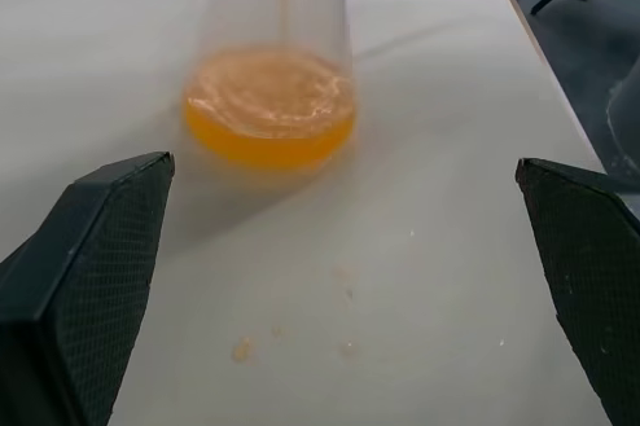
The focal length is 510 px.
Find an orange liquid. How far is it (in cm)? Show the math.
Location: (268, 106)
Opposite edges: (184, 107), (354, 107)
Span in pixels = 354 - 184 = 170 px
True span ≈ 8.4 cm
Distance = focal length · true span / span in pixels = 510 · 8.4 / 170 = 25.2 cm
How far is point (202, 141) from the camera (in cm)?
23.5
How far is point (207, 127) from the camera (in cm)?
22.8
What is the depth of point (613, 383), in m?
0.071
